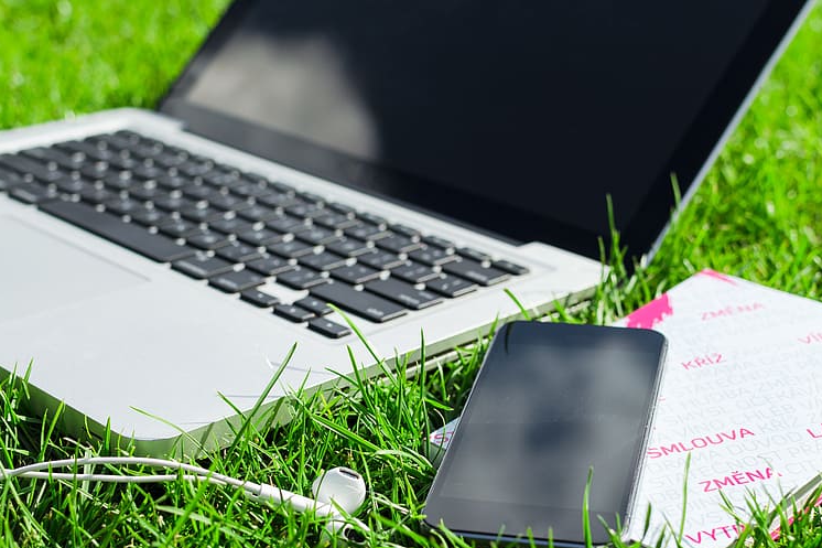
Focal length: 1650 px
From the image, the width of the white earbud at (x=342, y=500) is estimated at 17mm.
From the image, the width of the black smartphone at (x=551, y=436) is estimated at 68mm.
A straight line from the black keyboard key at (x=118, y=230) to the white earbud at (x=342, y=500) would be 229mm long.
Comparing the laptop keyboard at (x=239, y=228) and the black smartphone at (x=551, y=436), the more distant object is the laptop keyboard.
Relative to the camera, the black keyboard key at (x=118, y=230) sits at a depth of 741mm.
